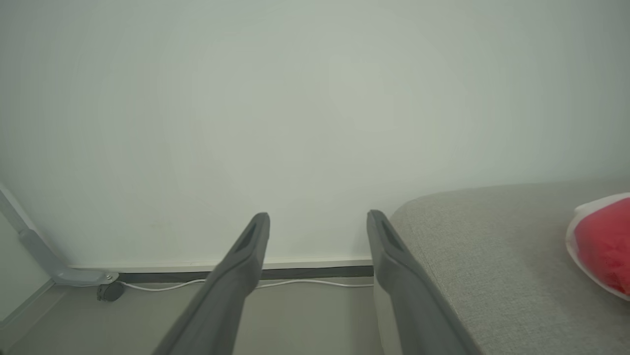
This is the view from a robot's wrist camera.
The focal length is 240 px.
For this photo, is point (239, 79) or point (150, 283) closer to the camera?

point (239, 79)

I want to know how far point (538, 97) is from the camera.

17.9 inches

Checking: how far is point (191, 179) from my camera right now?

23.1 inches

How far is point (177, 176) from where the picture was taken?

23.0 inches

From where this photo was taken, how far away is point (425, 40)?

16.6 inches

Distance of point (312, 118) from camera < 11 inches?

no

